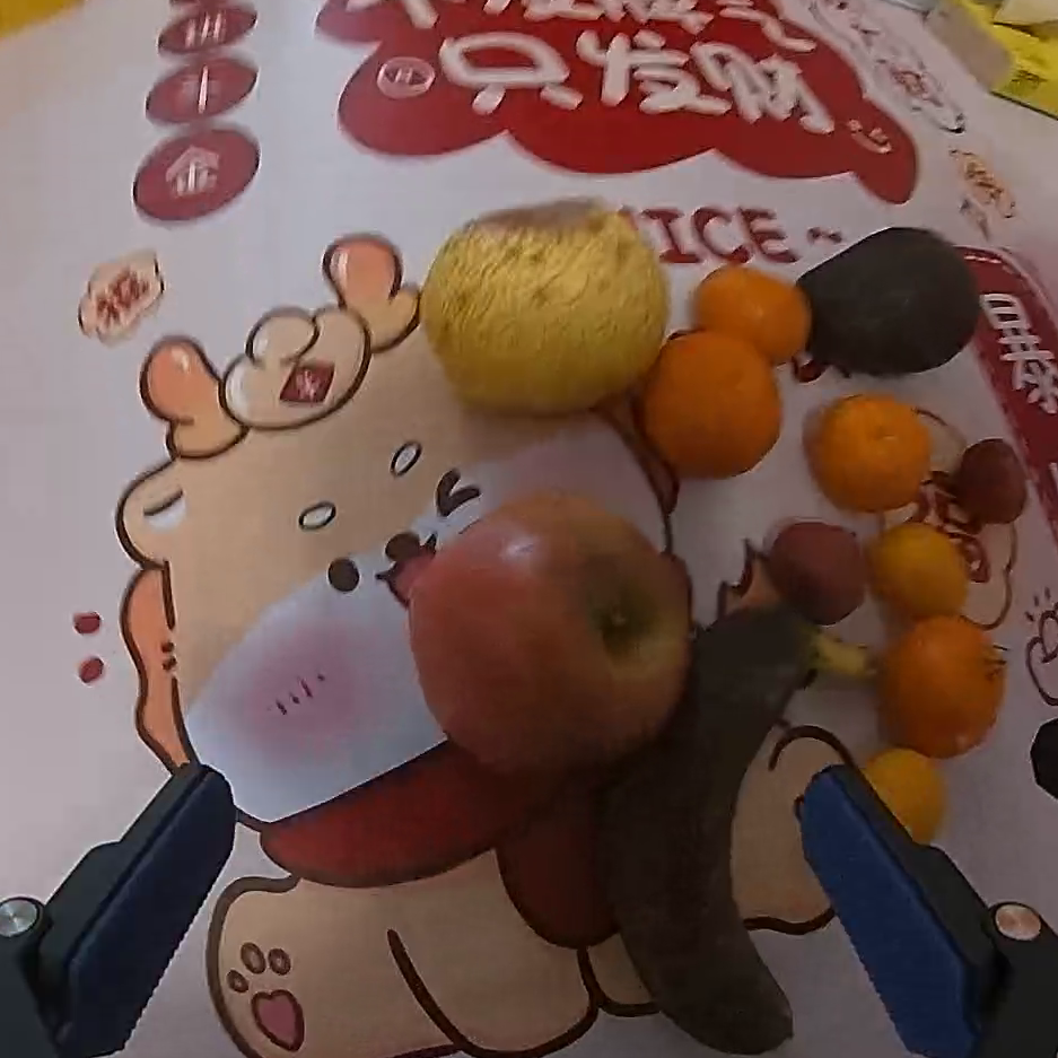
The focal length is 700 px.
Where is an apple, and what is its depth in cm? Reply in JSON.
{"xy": [549, 623], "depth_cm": 14.1}
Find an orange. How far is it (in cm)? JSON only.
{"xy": [713, 414], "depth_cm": 18.8}
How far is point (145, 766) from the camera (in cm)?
17.3
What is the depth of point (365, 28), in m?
0.265
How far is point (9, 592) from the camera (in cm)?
17.9
